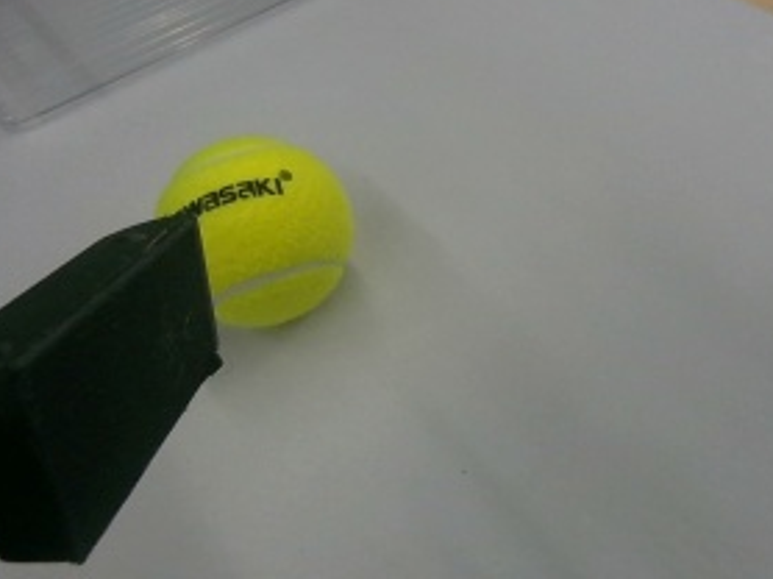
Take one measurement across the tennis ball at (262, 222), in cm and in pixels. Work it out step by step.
True span ~ 6.2 cm
Edge pixels: (217, 144), (312, 307)
Apparent span = sqrt((312 - 217)**2 + (307 - 144)**2) = 189 px
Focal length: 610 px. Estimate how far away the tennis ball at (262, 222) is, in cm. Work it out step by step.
Depth = focal length * true span / apparent span = 610 * 6.2 / 189 = 20.0 cm
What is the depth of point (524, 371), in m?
0.215
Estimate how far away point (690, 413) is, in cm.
20.3
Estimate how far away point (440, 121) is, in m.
0.299
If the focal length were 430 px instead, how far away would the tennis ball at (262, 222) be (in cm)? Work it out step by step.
Depth = focal length * true span / apparent span = 430 * 6.2 / 189 = 14.1 cm
